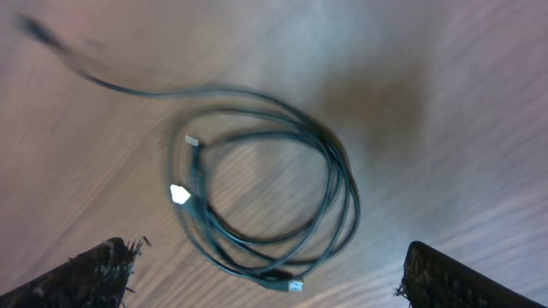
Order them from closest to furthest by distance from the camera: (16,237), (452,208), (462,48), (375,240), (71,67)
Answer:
(462,48)
(452,208)
(375,240)
(71,67)
(16,237)

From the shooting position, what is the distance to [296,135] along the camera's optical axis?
22.0 centimetres

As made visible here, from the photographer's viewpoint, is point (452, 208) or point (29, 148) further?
point (29, 148)

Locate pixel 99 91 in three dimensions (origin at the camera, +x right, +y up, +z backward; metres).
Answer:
(-0.160, 0.057, -0.257)

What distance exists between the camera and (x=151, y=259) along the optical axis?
0.302m

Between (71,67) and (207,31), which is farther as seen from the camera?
(71,67)

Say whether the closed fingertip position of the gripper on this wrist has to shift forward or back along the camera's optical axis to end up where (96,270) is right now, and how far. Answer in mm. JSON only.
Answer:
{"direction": "back", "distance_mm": 21}

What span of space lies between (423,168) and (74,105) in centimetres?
31.7

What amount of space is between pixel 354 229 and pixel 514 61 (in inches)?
6.21

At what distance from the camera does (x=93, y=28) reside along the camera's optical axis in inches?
9.45

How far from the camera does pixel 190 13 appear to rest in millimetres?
215

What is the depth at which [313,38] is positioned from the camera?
197mm

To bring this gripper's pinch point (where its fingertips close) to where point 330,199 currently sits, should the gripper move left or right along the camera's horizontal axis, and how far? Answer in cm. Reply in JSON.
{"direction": "right", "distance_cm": 4.9}

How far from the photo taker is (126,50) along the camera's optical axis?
0.238m

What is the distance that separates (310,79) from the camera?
0.206m

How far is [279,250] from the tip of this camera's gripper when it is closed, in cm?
17.0

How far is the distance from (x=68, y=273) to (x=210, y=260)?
0.226 m

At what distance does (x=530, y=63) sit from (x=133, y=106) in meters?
0.298

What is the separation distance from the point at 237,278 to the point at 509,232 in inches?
9.13

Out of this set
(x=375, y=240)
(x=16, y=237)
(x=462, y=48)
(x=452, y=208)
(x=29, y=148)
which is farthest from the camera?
(x=16, y=237)

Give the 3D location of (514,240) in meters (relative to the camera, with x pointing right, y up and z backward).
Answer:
(0.177, -0.064, -0.201)

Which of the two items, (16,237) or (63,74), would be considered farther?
(16,237)

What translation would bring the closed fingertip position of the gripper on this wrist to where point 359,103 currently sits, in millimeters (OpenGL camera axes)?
(64, 70, -107)

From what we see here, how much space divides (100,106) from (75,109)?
31 mm

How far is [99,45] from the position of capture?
243 millimetres

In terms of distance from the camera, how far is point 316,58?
0.658ft

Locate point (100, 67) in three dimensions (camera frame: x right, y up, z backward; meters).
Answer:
(-0.155, 0.078, -0.249)
